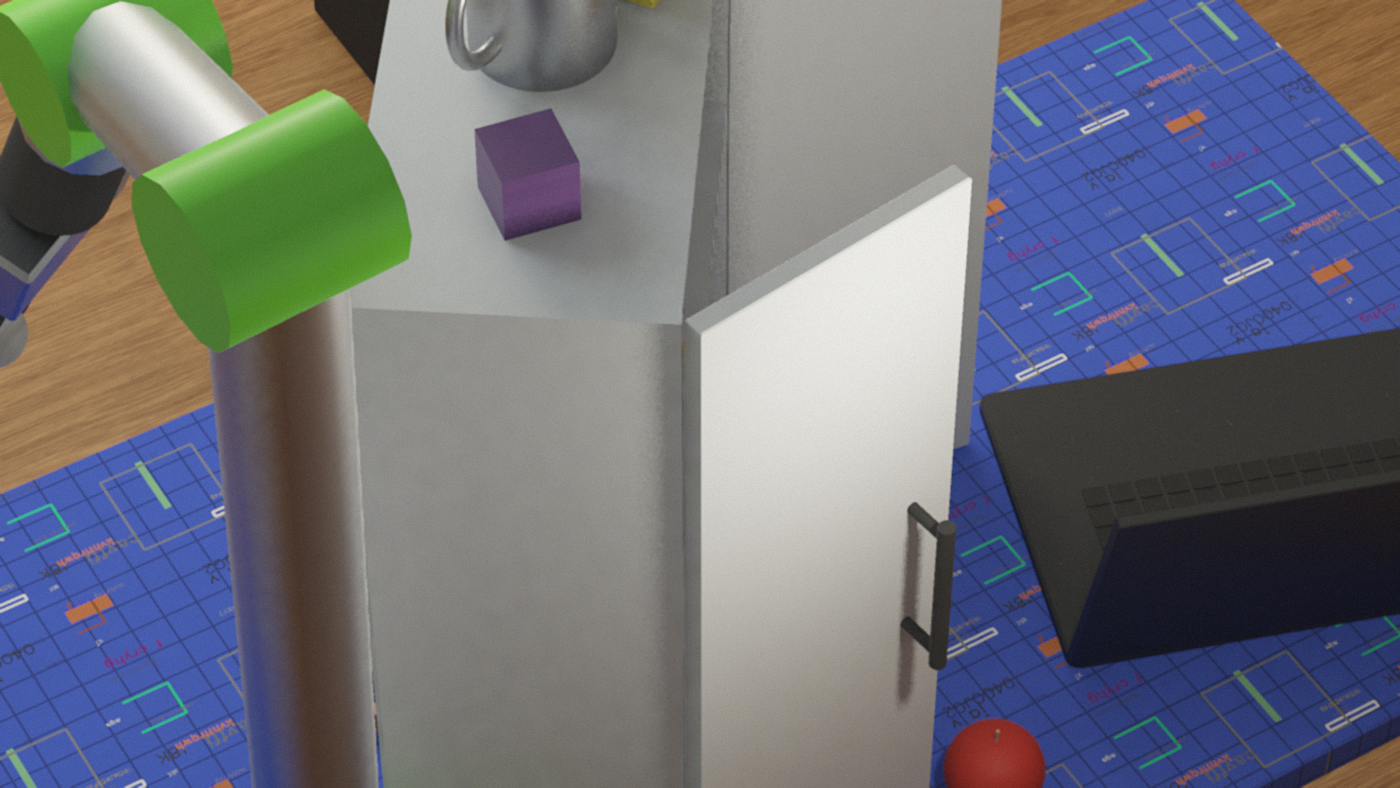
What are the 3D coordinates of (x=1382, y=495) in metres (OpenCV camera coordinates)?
(0.425, 0.063, 2.552)

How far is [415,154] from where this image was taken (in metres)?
2.187

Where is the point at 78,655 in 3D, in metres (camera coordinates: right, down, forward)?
(-0.414, 0.174, 2.725)

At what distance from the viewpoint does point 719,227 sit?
8.461 feet

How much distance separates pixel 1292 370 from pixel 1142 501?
0.548 ft

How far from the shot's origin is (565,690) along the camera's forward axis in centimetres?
233.9

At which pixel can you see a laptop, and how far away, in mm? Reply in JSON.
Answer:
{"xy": [1201, 455], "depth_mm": 2827}

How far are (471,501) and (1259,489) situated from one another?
2.541 ft

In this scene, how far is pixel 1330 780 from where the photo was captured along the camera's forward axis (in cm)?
356.9

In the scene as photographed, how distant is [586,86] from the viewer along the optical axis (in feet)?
7.288

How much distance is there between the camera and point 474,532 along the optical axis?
223.9 cm

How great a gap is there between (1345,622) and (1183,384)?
0.226 meters

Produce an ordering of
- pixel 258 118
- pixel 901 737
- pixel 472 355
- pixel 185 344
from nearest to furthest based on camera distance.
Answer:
pixel 258 118, pixel 472 355, pixel 901 737, pixel 185 344

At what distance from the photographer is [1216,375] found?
2877 millimetres

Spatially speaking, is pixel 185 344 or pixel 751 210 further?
pixel 185 344

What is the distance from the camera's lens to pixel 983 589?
2763mm

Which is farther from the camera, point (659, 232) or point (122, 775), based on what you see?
point (122, 775)

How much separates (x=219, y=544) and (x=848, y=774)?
52.6 cm
